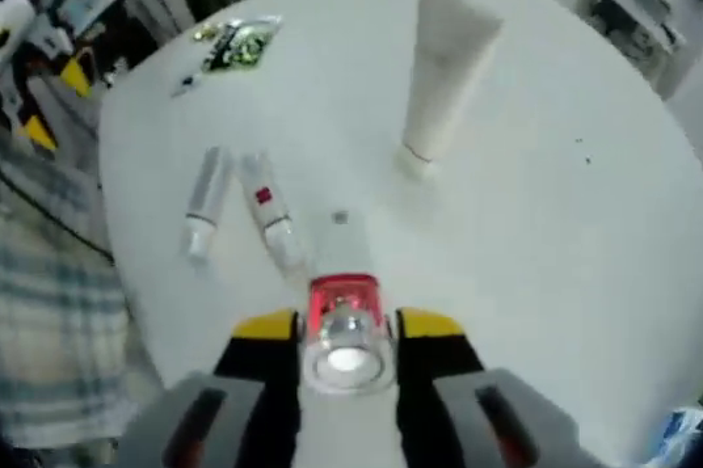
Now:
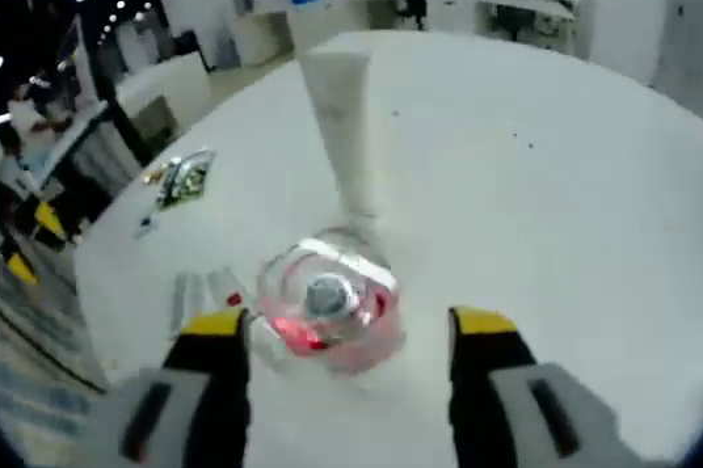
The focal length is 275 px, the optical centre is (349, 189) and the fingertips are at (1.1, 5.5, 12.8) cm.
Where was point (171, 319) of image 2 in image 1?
[192, 195]
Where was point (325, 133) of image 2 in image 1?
[419, 71]
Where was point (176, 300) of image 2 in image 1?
[202, 177]
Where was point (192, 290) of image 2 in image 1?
[222, 172]
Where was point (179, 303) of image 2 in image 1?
[204, 182]
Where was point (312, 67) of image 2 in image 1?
[432, 3]
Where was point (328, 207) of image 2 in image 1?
[384, 129]
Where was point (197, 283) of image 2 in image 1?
[228, 166]
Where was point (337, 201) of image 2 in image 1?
[399, 131]
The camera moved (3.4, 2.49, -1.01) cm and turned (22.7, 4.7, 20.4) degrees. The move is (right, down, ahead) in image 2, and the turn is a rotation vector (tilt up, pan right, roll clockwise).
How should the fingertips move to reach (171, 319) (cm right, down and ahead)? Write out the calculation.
Match in image 1: (192, 195)
Lens distortion: too large to triangulate
Depth by eye ≈ 21.5 cm
Right of the camera ≈ -18.3 cm
Down from the camera ≈ 13.4 cm
Offset = (right, down, depth) - fingertips = (-18.3, 13.4, 21.5) - (1.1, 5.5, 12.8) = (-19.4, 7.9, 8.7) cm
Between the fingers? no
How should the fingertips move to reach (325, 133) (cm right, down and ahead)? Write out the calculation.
Match in image 1: (419, 71)
Lens distortion: small
Corrected for the turn = (419, 71) rotated by (-22.7, -4.7, -20.4) degrees = (368, 174)
Disparity in x = 368 - 325 = 43 px
Pixels from centre = 368 - 349 = 19 px
Depth = (focal length * move right - pixels from centre * move ahead) / disparity = (275 * 3.4 - 19 * (-1.01)) / 43 = (935 - (-19.19)) / 43 = 954.19 / 43 = 22.2 cm
Right of the camera = (x - centre x) * depth / focal length = (325 - 349) * 22.2 / 275 = -1.9 cm
Down from the camera = (y - centre y) * depth / focal length = (133 - 189) * 22.2 / 275 = -4.5 cm
Offset = (right, down, depth) - fingertips = (-1.9, -4.5, 22.2) - (1.1, 5.5, 12.8) = (-3.0, -10.0, 9.4) cm
Between the fingers? no
